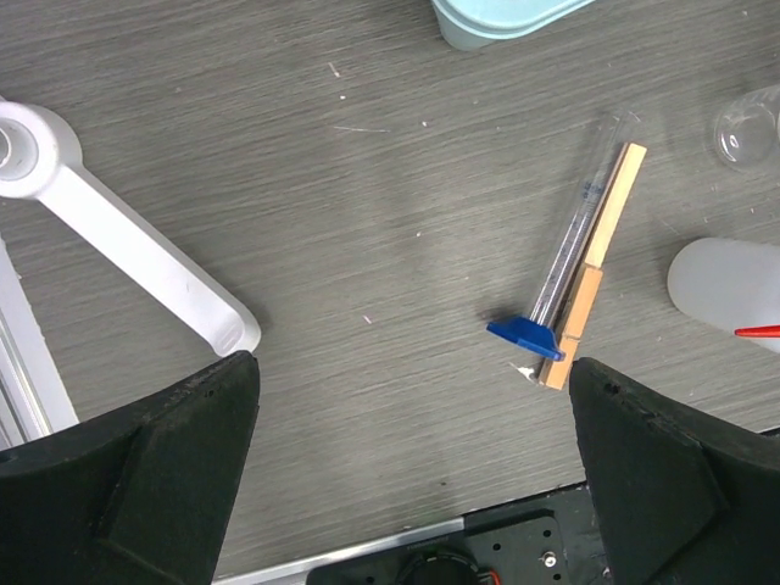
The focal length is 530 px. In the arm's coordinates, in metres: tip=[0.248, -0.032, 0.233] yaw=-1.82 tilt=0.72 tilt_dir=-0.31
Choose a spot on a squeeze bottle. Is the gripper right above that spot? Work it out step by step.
Squeeze bottle: pixel (778, 295)
Where the gripper would land: (401, 273)
Offset right in the picture ≈ 0.198 m
Offset up in the picture ≈ -0.002 m
Picture right, in the arm's axes = (cos(yaw), sin(yaw)) = (cos(-1.82), sin(-1.82)) = (-0.247, -0.969)
Picture up, in the arm's axes = (-sin(yaw), cos(yaw)) = (0.969, -0.247)
Move = offset right · picture right + offset up · picture up = 0.198 · (-0.247, -0.969) + (-0.002) · (0.969, -0.247) = (-0.051, -0.191) m
New position = tip + move = (0.248, -0.032) + (-0.051, -0.191) = (0.197, -0.223) m
Distance to move = √((-0.051)² + (-0.191)²) = 0.198 m
Lined up (within 0.02 m)? 0.198 ≥ 0.02, so no
